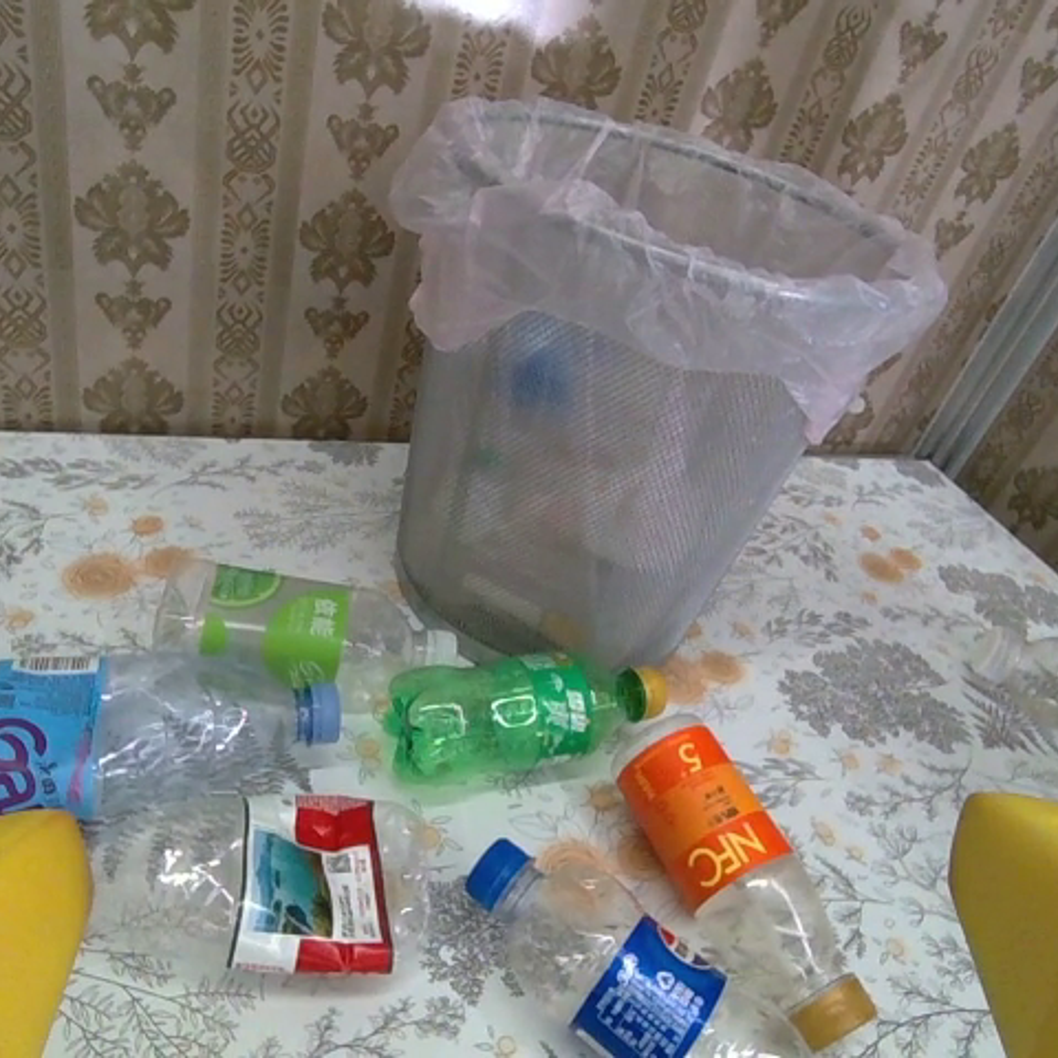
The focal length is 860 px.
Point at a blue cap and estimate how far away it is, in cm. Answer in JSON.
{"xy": [501, 865], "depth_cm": 38.1}
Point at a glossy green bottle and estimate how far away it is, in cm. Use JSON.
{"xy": [516, 715], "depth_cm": 44.3}
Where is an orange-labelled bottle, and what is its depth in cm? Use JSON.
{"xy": [737, 871], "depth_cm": 39.8}
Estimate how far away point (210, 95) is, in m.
0.522
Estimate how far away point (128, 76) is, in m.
0.501
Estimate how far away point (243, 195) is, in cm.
56.5
